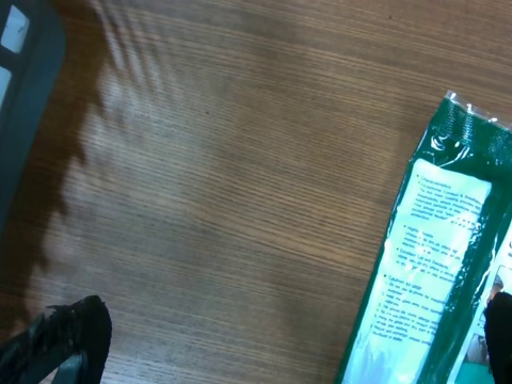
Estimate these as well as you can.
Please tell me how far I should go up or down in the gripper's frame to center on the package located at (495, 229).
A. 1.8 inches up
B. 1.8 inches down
B

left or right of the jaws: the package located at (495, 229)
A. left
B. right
B

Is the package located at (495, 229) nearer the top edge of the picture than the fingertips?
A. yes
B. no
A

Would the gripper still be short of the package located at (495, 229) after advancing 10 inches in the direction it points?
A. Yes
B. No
B

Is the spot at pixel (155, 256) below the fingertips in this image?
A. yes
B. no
B

